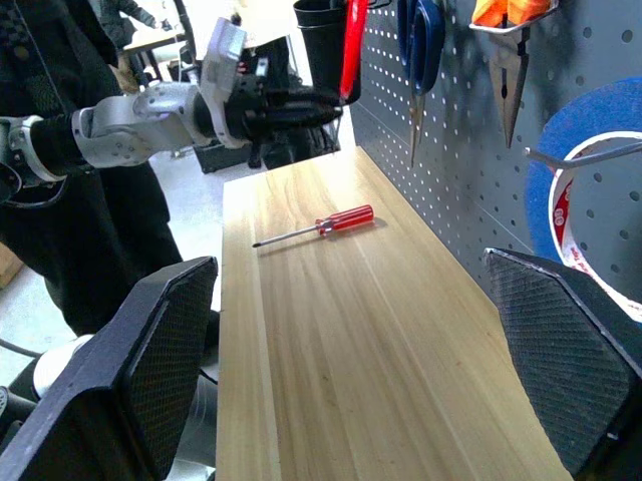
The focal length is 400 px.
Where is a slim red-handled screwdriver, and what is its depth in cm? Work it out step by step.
Position in the image: (346, 219)
Endpoints: (252, 245), (372, 212)
Size in pixels = sqrt((372 - 252)^2 + (245 - 212)^2) = 124 px
True size ≈ 18.1 cm
Distance = focal length * true size / size in pixels = 400 * 18.1 / 124 = 58.4 cm
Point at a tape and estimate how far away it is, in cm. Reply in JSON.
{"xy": [605, 114], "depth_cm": 17.4}
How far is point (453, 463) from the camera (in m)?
0.284
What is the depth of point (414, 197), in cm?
54.9
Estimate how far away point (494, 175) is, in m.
0.325
